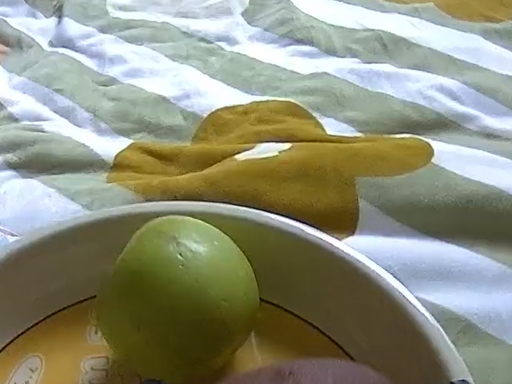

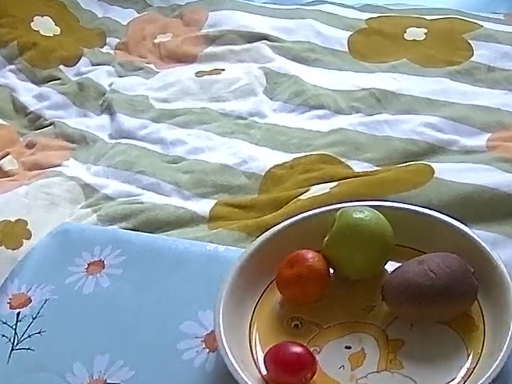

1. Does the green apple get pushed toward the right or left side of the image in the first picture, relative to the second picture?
left
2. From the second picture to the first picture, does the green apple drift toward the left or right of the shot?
left
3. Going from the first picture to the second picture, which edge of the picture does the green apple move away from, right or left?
left
